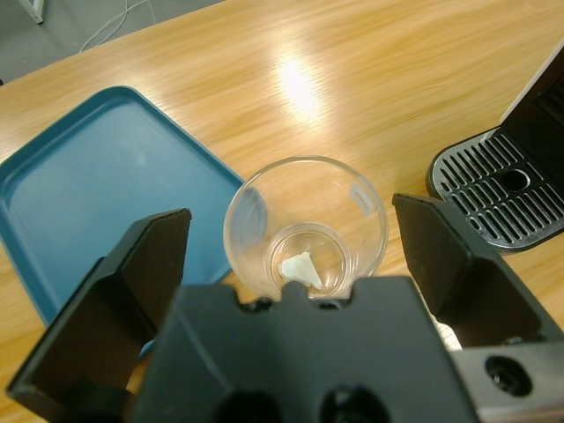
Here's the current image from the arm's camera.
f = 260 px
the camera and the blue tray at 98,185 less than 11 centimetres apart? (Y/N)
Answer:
N
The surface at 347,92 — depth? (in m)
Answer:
roughly 0.253 metres
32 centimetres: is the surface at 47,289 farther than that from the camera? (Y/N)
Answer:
N
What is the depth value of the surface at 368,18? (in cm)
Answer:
roughly 29.3 centimetres
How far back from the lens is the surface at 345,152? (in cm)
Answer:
roughly 22.5 centimetres
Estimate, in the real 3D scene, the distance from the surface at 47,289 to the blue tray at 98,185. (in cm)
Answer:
roughly 9.3 centimetres
